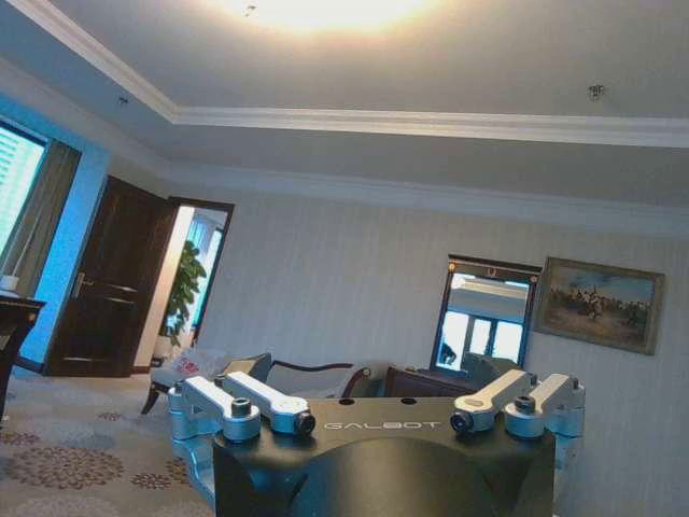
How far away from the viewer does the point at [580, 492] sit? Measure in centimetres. 296.7 centimetres, roughly.
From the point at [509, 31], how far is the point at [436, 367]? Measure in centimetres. I get 241.3 centimetres.
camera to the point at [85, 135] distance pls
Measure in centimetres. The depth is 391.4 centimetres.
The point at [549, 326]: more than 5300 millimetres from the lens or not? No
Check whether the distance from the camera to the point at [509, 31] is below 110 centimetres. No
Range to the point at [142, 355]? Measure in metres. Estimated at 4.712 metres.
